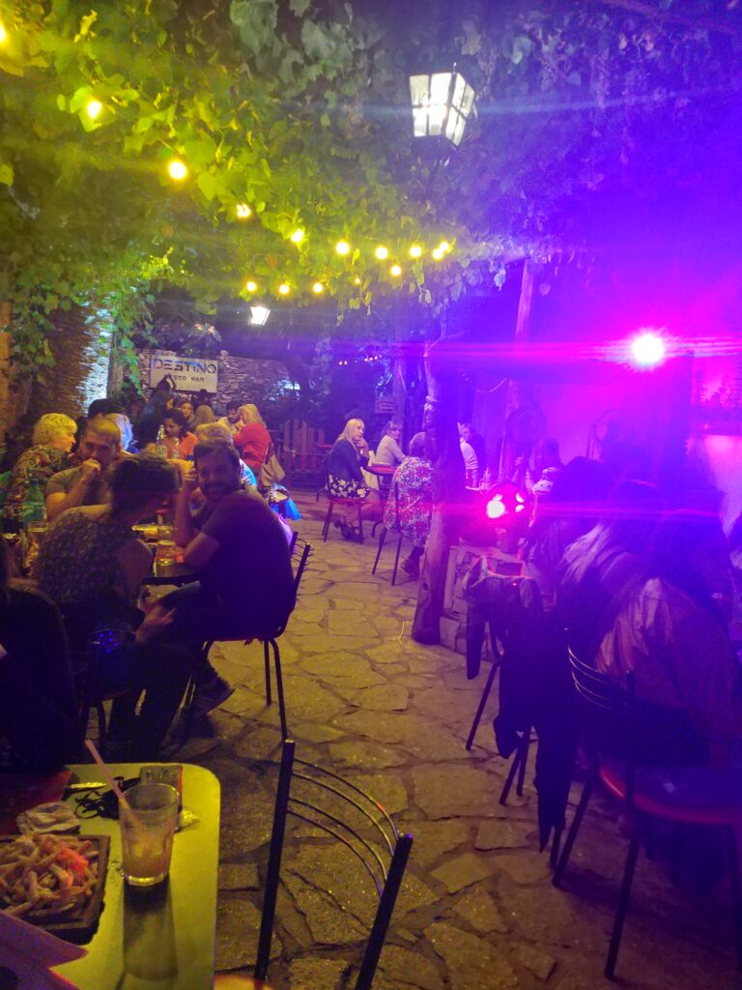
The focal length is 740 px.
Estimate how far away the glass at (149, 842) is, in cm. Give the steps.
Endpoints: (149, 783), (149, 888)
Physical size ≈ 15.3 cm
Size in pixels = 888 - 783 = 105 px
Distance from the camera = focal length × physical size / size in pixels = 740 × 15.3 / 105 = 107.8 cm
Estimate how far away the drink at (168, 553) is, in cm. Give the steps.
Endpoints: (163, 541), (163, 569)
Physical size ≈ 11.6 cm
Size in pixels = 569 - 541 = 28 px
Distance from the camera = focal length × physical size / size in pixels = 740 × 11.6 / 28 = 306.6 cm
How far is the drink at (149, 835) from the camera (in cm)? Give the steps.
Endpoints: (149, 783), (149, 887)
Physical size ≈ 15.3 cm
Size in pixels = 887 - 783 = 104 px
Distance from the camera = focal length × physical size / size in pixels = 740 × 15.3 / 104 = 108.9 cm
